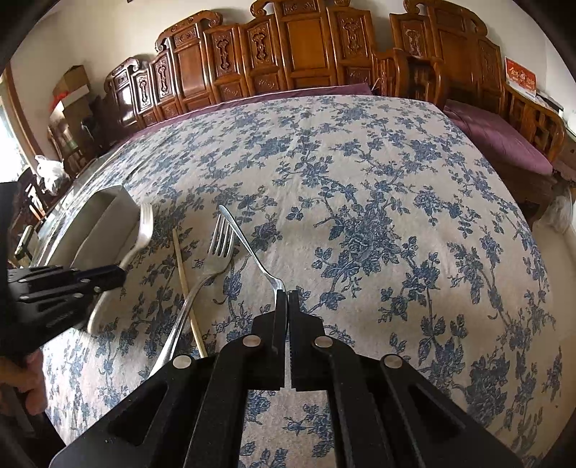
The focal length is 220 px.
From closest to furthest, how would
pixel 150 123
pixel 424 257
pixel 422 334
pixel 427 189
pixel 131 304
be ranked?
pixel 422 334
pixel 424 257
pixel 131 304
pixel 427 189
pixel 150 123

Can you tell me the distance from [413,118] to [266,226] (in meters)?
0.374

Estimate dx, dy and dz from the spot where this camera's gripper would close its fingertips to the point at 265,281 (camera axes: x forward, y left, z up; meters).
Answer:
(0.048, 0.018, 0.005)

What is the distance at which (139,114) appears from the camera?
3.930 ft

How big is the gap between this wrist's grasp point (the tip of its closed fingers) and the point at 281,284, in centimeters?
3.9

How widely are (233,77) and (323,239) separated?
1.257 m

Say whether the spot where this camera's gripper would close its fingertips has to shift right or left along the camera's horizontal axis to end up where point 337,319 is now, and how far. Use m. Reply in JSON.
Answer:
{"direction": "right", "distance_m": 0.034}

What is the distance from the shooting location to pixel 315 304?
0.520 feet

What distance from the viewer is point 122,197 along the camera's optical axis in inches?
9.38

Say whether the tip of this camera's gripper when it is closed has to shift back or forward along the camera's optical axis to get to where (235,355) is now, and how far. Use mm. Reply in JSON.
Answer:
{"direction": "back", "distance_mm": 61}

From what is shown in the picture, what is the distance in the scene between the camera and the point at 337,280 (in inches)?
6.59

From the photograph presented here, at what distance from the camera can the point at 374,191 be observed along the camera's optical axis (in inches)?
8.64

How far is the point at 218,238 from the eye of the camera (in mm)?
217

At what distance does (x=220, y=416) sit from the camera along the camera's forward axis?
0.139 feet

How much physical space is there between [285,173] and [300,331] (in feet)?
0.712

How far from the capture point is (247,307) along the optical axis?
16.6 centimetres

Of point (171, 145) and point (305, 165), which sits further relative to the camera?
point (171, 145)

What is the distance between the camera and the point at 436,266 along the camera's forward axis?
0.155 meters

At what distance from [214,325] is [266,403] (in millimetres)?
73

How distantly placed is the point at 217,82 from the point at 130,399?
1.420m

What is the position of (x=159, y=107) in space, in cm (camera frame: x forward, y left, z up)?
(114.9, 89.1, 94.9)

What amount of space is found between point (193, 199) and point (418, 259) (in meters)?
0.265

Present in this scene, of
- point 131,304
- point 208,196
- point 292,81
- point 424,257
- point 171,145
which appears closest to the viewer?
point 424,257

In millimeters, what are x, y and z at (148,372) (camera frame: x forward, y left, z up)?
(138, 118, -110)

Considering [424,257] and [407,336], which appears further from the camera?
[424,257]

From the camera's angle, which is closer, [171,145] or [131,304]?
[131,304]

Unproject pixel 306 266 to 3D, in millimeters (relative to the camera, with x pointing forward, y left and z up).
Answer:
(180, -16, -19)
